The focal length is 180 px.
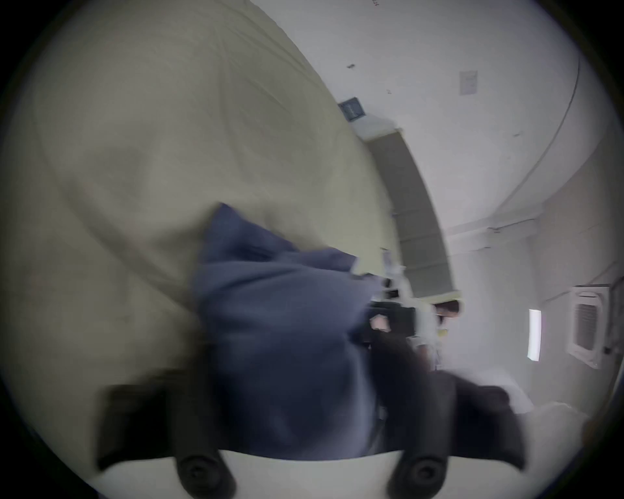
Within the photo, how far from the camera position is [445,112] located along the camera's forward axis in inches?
34.39

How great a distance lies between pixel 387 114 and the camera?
97.7 cm

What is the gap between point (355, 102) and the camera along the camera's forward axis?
88.5 centimetres

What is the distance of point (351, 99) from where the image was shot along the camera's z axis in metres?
0.861

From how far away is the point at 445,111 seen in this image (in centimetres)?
86.9
